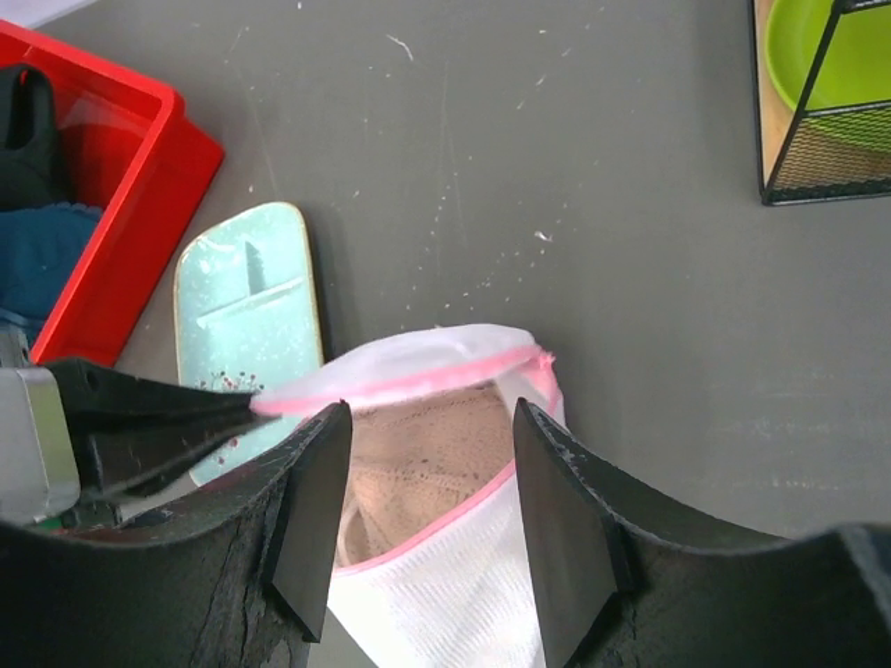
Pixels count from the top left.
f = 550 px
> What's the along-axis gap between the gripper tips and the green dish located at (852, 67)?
22.6 centimetres forward.
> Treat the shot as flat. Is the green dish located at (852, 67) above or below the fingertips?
The green dish located at (852, 67) appears above the fingertips in the shot.
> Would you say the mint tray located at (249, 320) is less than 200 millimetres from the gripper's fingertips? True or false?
false
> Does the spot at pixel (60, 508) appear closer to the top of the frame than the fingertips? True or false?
False.
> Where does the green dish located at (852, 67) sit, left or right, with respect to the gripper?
Right, I think.
